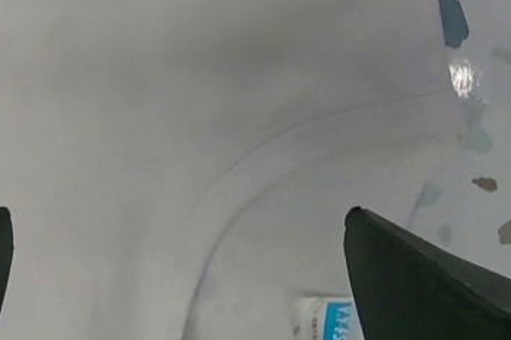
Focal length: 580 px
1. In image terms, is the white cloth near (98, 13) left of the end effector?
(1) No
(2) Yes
2
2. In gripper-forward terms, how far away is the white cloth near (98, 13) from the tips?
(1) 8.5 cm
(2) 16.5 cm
1
